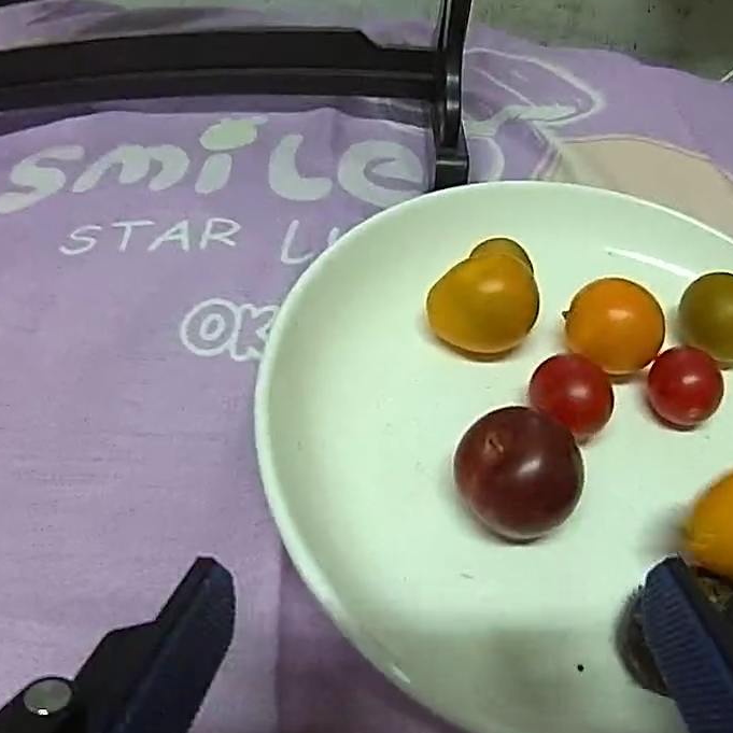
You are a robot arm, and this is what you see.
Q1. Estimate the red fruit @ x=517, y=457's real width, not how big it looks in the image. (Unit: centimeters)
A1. I'd put it at 3.8cm.

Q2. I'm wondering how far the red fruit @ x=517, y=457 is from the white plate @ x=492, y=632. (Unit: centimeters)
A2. My estimate is 5.3cm.

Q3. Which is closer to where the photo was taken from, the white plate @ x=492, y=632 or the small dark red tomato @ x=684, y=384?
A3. Should be the white plate.

